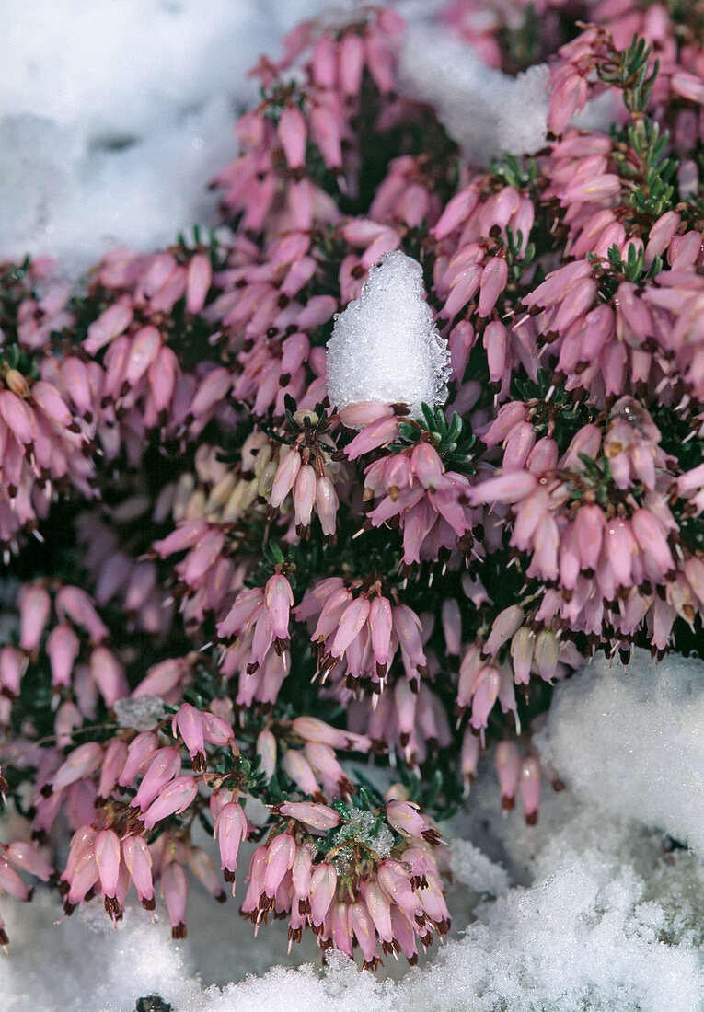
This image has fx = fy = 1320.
Q1. From where this photo was taken, how far away is the snow clump on flower?
(A) 0.325 m (B) 0.127 m (C) 0.203 m
A1. (B)

Q2. Work out how far the pale pink bloom at (x=230, y=836) is from the camera's viewpoint.
(A) 0.033 m (B) 0.063 m (C) 0.120 m (D) 0.017 m
A2. (C)

Q3. Which is closer to where the photo was taken from, the spot at pixel (x=139, y=430) or the spot at pixel (x=112, y=84)?
(A) the spot at pixel (x=139, y=430) (B) the spot at pixel (x=112, y=84)
A3. (A)

Q4. Need depth of the spot at pixel (x=421, y=320) from the camera.
(A) 0.037 m (B) 0.129 m (C) 0.056 m (D) 0.085 m
A4. (B)

